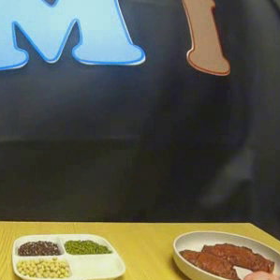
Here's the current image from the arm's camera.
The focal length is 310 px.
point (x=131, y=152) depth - 68 cm
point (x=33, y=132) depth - 61 cm
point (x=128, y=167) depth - 68 cm
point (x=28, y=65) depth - 61 cm
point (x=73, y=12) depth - 65 cm
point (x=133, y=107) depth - 68 cm
